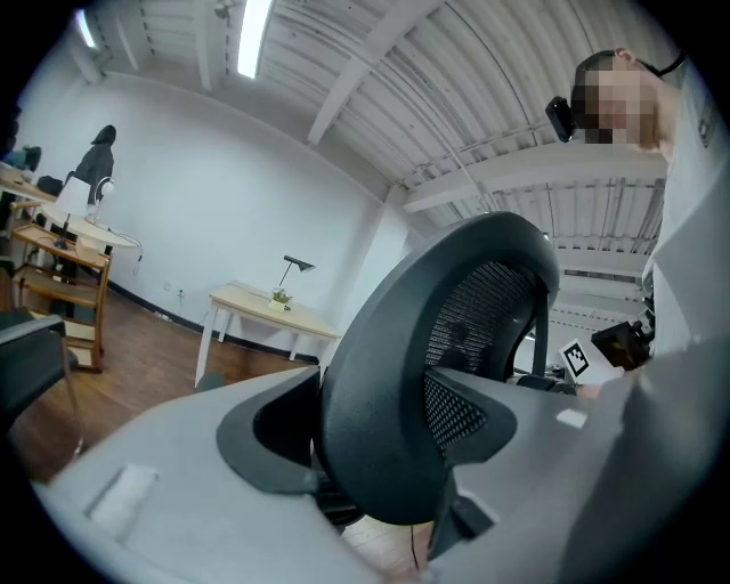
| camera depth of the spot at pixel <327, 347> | 1.35 m |
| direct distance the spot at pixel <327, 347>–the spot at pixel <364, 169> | 2.36 m |
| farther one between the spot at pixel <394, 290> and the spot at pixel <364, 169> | the spot at pixel <364, 169> |
